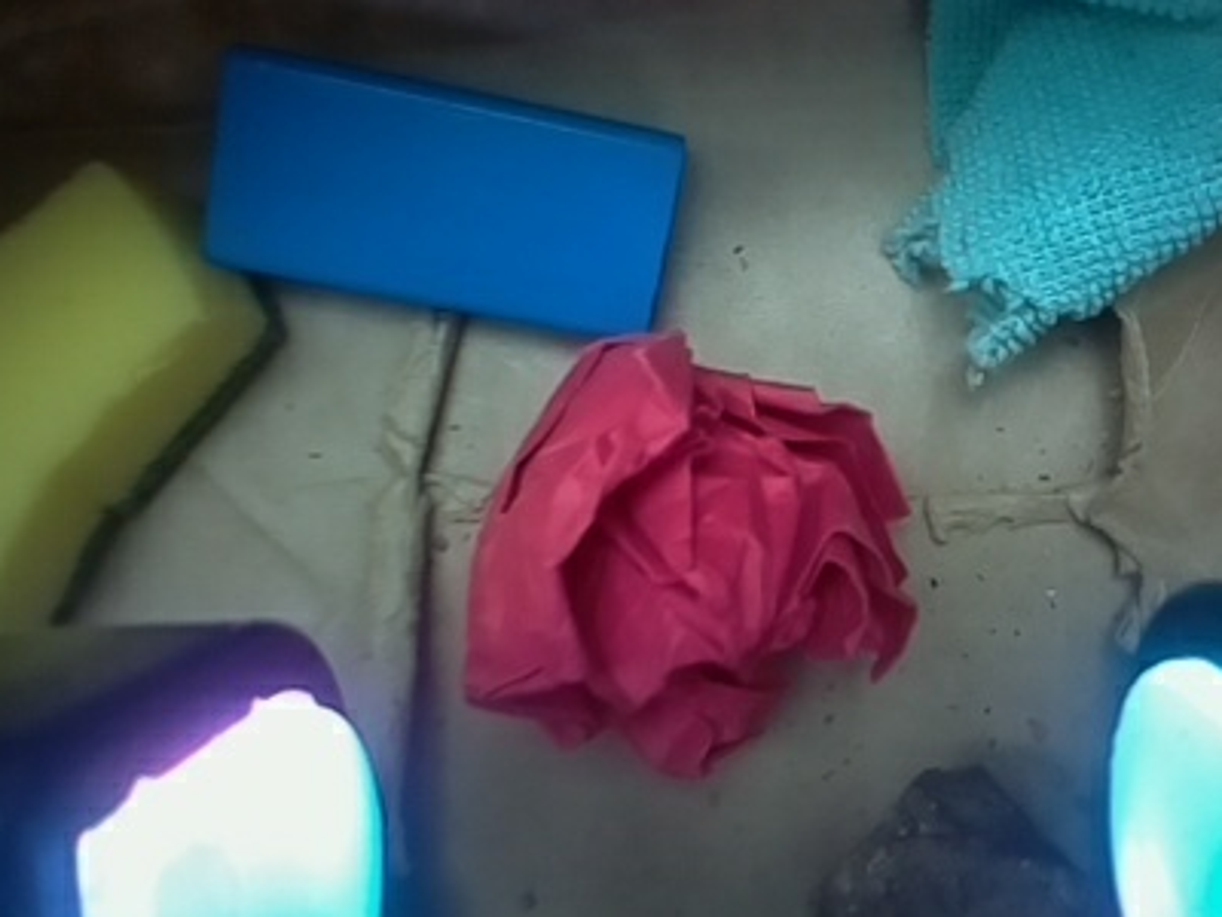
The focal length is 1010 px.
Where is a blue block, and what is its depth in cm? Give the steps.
Pixel: (447, 194)
Opposite edges: (213, 155), (672, 242)
Apparent span = √((672 − 213)² + (242 − 155)²) = 467 px
True span ≈ 6.1 cm
Depth = focal length × true span ÷ apparent span = 1010 × 6.1 ÷ 467 = 13.2 cm
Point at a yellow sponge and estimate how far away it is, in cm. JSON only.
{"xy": [16, 380], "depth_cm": 12.3}
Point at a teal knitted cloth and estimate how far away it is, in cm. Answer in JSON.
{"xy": [1147, 44], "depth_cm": 12.6}
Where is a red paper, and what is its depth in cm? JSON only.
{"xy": [685, 548], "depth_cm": 10.2}
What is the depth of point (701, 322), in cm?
15.1
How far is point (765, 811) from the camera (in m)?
0.138
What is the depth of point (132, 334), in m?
0.125
